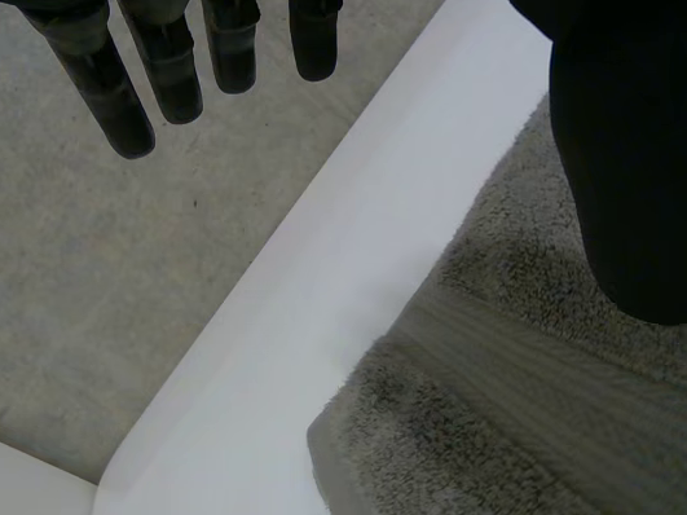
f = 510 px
Input: Is the distance from the camera to the surface at (86, 241) greater than the distance to the surface at (347, 348)?
Output: Yes
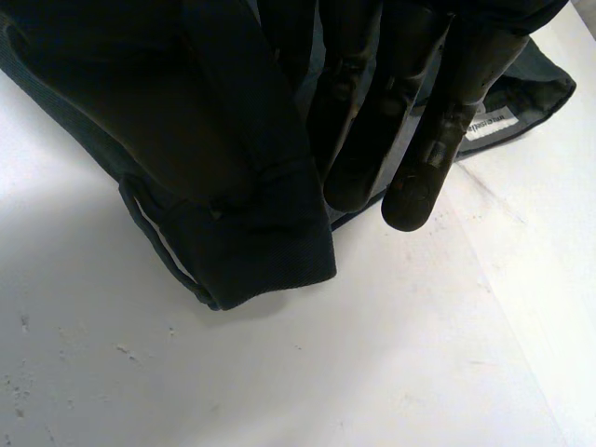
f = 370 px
Input: Is the distance from the camera to the surface at (239, 429) greater than the distance to the surface at (563, 312)?
Output: No
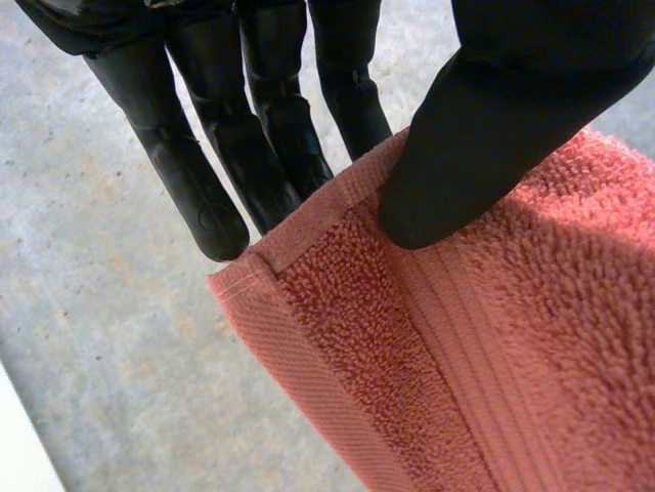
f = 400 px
Input: Is the distance from the camera to the surface at (387, 77) greater than the distance to the surface at (210, 310)?
Output: Yes
